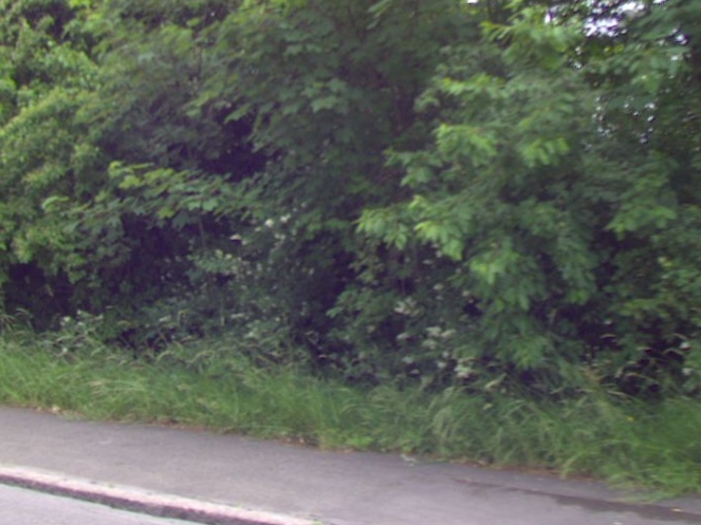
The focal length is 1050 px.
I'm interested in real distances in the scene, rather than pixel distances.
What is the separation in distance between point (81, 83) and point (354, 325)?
4.11 meters

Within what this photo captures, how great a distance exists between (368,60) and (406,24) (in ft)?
3.85

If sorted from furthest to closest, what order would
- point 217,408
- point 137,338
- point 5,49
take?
point 5,49 > point 137,338 > point 217,408

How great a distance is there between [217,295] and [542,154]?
13.8 feet

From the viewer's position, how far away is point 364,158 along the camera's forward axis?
28.7 feet

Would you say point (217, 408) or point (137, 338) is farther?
point (137, 338)

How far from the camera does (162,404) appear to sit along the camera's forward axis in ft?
30.1

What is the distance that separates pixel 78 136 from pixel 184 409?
10.9ft

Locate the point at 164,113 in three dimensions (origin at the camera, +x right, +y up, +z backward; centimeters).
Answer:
(-173, 135, -963)

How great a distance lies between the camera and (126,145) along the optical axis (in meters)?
10.7

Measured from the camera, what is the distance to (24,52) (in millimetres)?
11873

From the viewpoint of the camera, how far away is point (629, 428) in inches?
278

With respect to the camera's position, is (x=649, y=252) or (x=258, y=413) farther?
(x=258, y=413)

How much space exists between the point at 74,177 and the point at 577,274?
18.2ft

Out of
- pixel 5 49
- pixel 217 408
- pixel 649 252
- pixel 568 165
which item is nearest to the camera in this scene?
pixel 568 165

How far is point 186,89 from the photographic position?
32.5 ft

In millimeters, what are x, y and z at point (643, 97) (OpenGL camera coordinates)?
(1963, 1097, -7552)

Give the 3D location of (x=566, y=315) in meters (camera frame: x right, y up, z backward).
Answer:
(1.51, -0.37, -7.85)

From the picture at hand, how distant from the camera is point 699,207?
7255 mm

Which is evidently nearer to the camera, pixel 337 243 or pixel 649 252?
pixel 649 252

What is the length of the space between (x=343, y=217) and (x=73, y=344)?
3.02 metres

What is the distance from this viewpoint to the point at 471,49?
7.88 meters

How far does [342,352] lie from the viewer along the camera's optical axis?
969 centimetres
